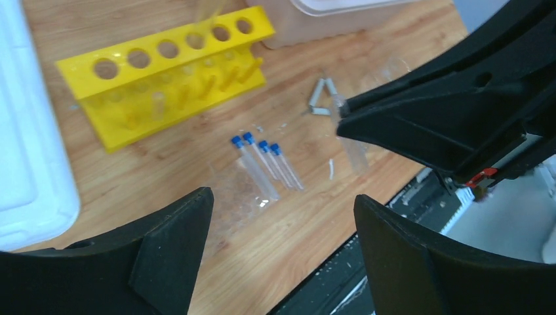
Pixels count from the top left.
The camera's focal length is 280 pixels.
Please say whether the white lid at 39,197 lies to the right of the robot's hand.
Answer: No.
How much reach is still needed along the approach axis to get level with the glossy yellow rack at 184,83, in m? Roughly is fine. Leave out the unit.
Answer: 0.23
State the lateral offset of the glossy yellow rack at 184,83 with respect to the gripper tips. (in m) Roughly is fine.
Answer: 0.13 to the left
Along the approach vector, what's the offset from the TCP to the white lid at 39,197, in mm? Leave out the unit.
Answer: 75
